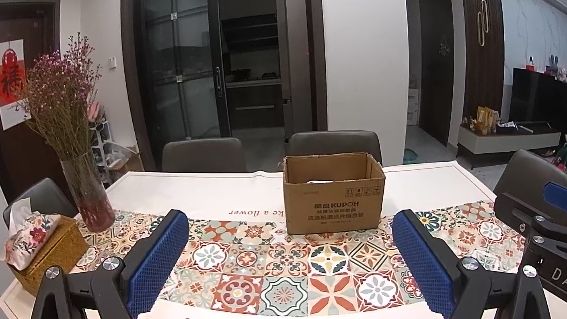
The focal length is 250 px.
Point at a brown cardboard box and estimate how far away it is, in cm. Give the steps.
Location: (348, 202)
Edge pixels: (284, 196), (383, 190)
Apparent size = √((383 - 284)² + (196 - 190)²) = 99 px
Physical size ≈ 22.4 cm
Depth = focal length × physical size / apparent size = 250 × 22.4 / 99 = 56.6 cm
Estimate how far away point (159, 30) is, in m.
1.596
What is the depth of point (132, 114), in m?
1.716
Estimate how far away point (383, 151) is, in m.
1.728
